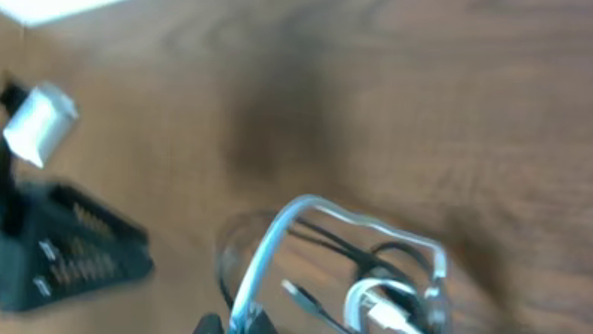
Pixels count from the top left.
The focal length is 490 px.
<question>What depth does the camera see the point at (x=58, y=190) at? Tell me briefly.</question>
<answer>It's about 31.5 cm away.</answer>
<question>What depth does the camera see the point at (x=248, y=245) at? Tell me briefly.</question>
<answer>It's about 45.9 cm away.</answer>
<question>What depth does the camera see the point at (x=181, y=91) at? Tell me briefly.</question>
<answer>It's about 59.1 cm away.</answer>
